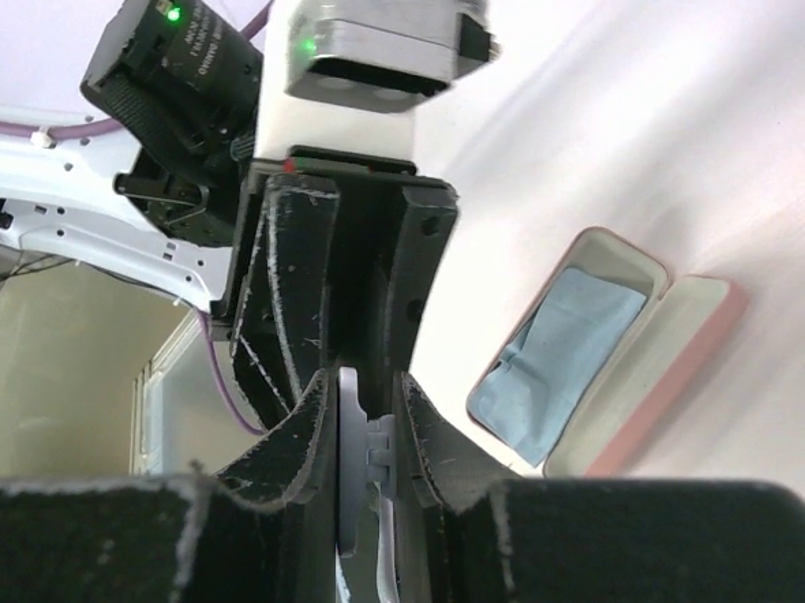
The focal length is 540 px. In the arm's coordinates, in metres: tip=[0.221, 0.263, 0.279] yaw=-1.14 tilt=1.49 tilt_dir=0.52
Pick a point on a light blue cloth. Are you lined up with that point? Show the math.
Light blue cloth: pixel (527, 400)
Going straight down, the gripper lands at: (689, 519)
Offset right in the picture: about -0.073 m
Offset up in the picture: about 0.086 m
Picture right, in the arm's axes = (cos(yaw), sin(yaw)) = (cos(-1.14), sin(-1.14)) = (0.418, -0.909)
Picture up, in the arm's axes = (-sin(yaw), cos(yaw)) = (0.909, 0.418)
Move = offset right * picture right + offset up * picture up = -0.073 * (0.418, -0.909) + 0.086 * (0.909, 0.418) = (0.048, 0.102) m
New position = tip + move = (0.221, 0.263) + (0.048, 0.102) = (0.269, 0.365) m
Distance to move = sqrt(0.048^2 + 0.102^2) = 0.113 m
Lined up (within 0.02 m)? 0.113 >= 0.02, so no
